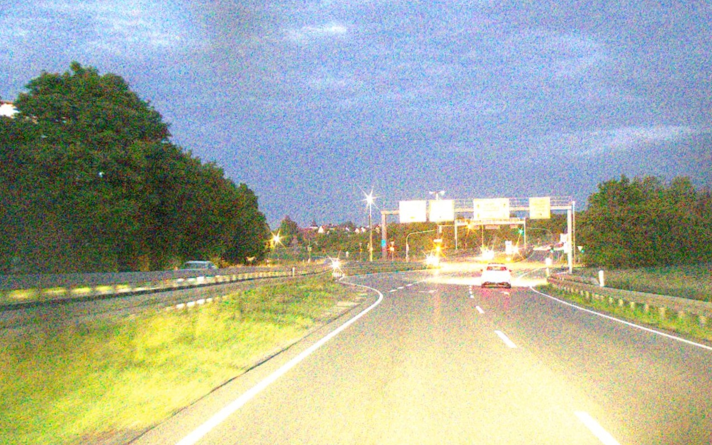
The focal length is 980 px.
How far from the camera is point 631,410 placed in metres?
9.63

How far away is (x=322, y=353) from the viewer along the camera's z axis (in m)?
16.0

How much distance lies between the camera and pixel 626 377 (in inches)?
487

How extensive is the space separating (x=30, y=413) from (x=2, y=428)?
62 centimetres

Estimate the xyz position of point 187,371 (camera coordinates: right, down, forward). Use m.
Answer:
(-2.19, 1.86, 12.90)

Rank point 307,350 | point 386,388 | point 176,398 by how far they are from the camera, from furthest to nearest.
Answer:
1. point 307,350
2. point 386,388
3. point 176,398

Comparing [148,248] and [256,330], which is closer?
[256,330]

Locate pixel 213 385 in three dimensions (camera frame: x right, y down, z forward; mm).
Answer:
(-1726, 1888, 12043)

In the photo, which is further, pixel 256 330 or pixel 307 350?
pixel 256 330

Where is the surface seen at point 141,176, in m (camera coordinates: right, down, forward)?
(-12.72, -2.58, 59.75)

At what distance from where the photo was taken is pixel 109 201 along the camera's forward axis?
58.3 meters

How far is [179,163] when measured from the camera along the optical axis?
6984cm

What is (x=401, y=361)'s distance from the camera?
14.7 meters

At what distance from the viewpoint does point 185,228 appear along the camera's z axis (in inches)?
3193

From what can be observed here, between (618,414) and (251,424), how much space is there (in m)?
3.56

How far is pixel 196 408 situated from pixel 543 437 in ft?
12.5

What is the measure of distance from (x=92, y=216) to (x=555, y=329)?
131 ft

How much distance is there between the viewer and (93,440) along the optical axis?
8.56m

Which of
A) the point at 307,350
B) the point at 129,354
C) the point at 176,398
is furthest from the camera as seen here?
the point at 307,350

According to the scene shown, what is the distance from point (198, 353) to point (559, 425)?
282 inches

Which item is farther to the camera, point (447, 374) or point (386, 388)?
point (447, 374)

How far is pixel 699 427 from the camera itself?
8.59 metres

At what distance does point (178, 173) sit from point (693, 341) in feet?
172
